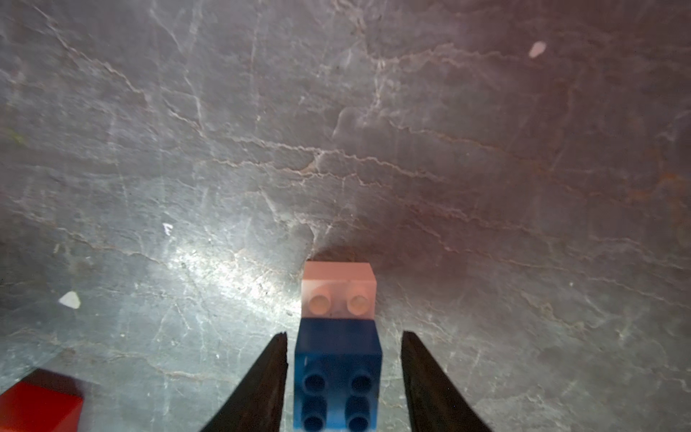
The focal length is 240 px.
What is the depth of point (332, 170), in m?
0.112
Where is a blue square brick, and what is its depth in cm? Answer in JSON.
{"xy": [337, 347], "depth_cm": 9.0}
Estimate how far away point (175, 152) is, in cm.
10.7
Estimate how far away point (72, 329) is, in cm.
12.0
